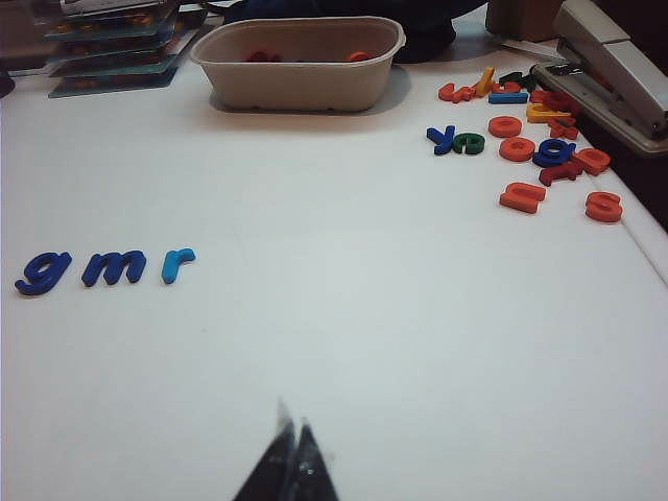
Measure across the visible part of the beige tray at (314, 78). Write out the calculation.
Real size ≈ 16.0 cm
Edge pixels: (199, 64), (390, 64)
Size in pixels = 390 - 199 = 191 px
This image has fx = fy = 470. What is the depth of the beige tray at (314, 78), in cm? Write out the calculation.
Distance from the camera = focal length * real size / size in pixels = 470 * 16.0 / 191 = 39.4 cm
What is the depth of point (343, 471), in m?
0.191
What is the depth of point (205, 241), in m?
0.306
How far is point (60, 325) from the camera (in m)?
0.262
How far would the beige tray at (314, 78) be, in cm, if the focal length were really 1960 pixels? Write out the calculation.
Distance from the camera = focal length * real size / size in pixels = 1960 * 16.0 / 191 = 164.2 cm
